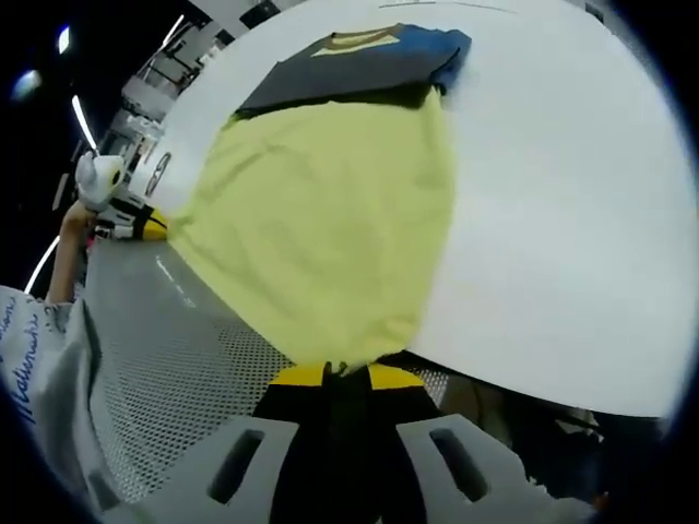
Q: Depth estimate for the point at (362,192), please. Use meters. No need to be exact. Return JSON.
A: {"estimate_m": 0.16}
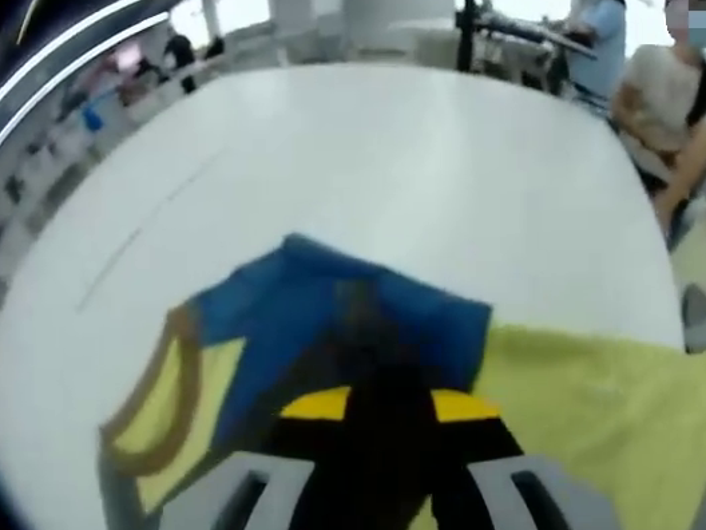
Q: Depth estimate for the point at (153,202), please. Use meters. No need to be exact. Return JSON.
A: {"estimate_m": 0.31}
